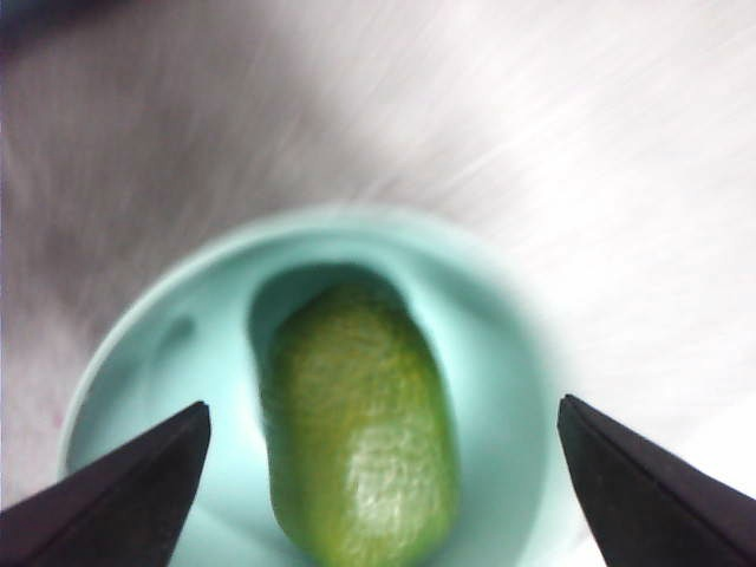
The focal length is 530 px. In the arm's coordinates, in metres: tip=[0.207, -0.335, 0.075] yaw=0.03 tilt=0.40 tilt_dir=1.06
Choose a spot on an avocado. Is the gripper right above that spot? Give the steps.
Avocado: at (360, 431)
Going straight down, the gripper lands at: (374, 393)
Offset right in the image ≈ -0.003 m
Offset up in the image ≈ -0.010 m
Image right, in the arm's axes = (cos(yaw), sin(yaw)) = (cos(0.03), sin(0.03)) = (1.000, 0.030)
Image up, in the arm's axes = (-sin(yaw), cos(yaw)) = (-0.030, 1.000)
Move = offset right × image right + offset up × image up = -0.003 × (1.000, 0.030) + (-0.010) × (-0.030, 1.000) = (-0.003, -0.010) m
Goal = tip + move = (0.207, -0.335) + (-0.003, -0.010) = (0.204, -0.345) m
Distance to move = √((-0.003)² + (-0.010)²) = 0.010 m
Lined up (within 0.02 m)? 0.010 < 0.02, so yes
